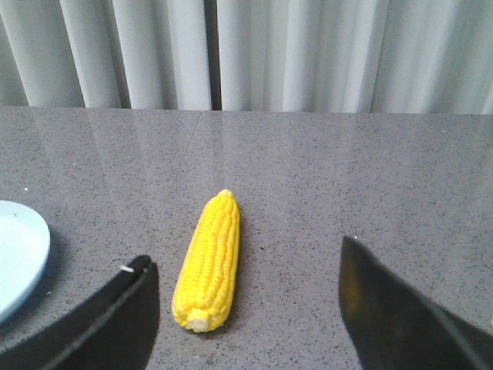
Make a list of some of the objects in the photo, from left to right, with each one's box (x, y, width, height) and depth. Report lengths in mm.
1. light blue plate: [0, 200, 50, 123], 418 mm
2. yellow corn cob: [172, 190, 68, 142], 304 mm

